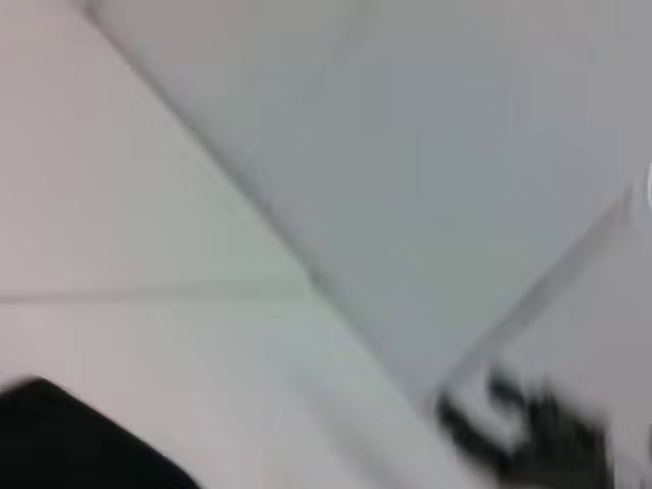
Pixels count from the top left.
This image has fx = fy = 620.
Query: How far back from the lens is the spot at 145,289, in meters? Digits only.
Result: 0.531
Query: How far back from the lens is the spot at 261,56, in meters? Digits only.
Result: 0.880
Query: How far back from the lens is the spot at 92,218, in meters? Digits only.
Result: 0.557
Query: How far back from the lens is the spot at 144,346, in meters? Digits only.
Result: 0.471
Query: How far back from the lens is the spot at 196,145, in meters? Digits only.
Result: 0.899
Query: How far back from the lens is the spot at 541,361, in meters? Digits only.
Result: 0.725
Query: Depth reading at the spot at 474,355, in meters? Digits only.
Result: 0.758
